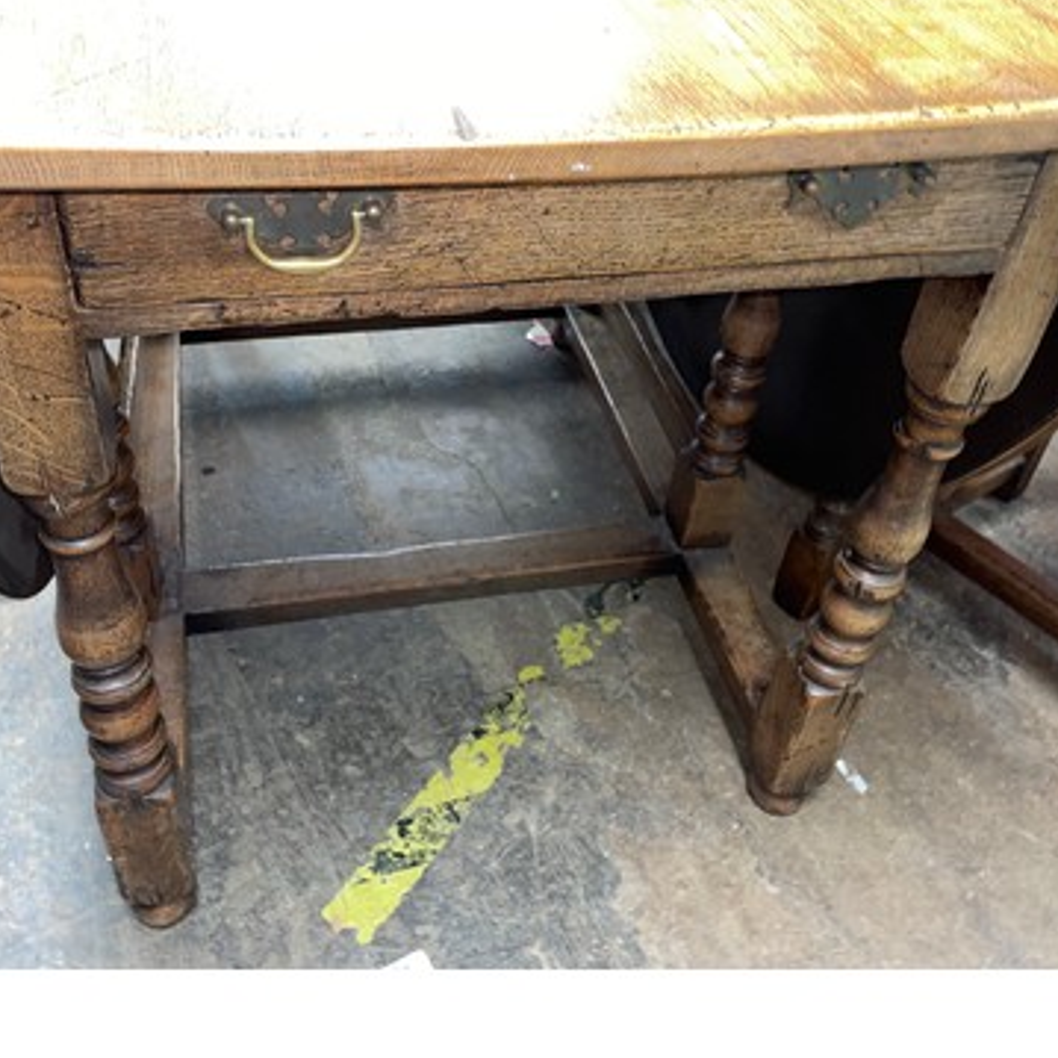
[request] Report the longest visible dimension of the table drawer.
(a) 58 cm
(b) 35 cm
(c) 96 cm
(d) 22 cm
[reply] (a) 58 cm
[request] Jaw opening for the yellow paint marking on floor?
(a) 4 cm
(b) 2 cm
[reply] (a) 4 cm
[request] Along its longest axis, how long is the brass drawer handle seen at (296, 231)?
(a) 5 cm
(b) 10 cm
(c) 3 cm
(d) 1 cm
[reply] (b) 10 cm
